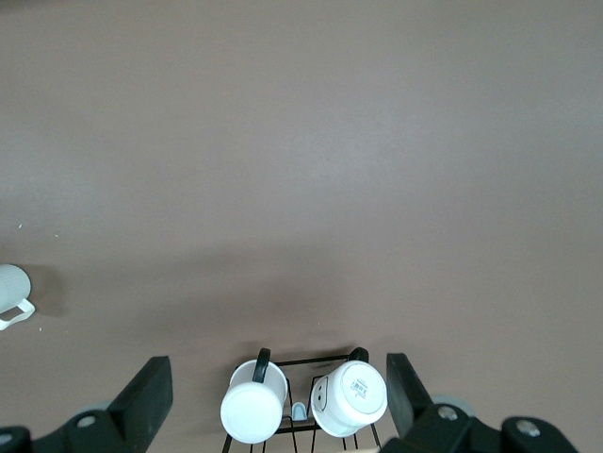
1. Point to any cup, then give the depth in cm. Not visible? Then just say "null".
(x=11, y=293), 59 centimetres
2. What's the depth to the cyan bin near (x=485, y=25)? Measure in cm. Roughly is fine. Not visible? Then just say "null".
null
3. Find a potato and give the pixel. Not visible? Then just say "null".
null
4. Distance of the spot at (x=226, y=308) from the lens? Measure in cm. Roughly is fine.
about 64 centimetres
